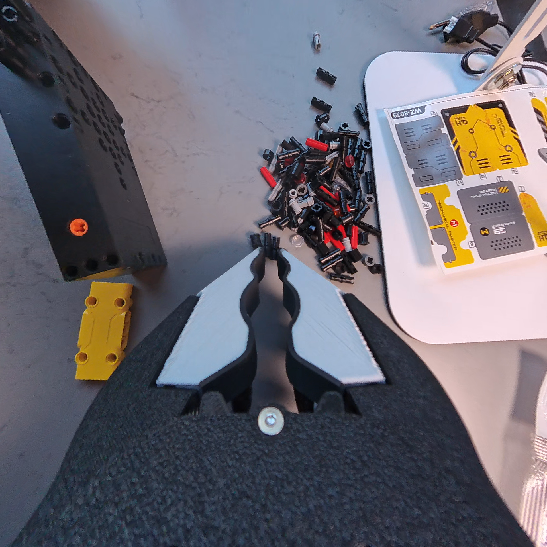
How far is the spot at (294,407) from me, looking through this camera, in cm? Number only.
14.4
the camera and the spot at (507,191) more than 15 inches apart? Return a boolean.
false
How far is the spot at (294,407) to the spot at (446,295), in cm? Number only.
12.8
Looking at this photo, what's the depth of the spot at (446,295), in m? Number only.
0.158
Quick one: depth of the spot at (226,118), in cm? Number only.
16.9
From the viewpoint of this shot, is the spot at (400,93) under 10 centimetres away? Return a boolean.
false
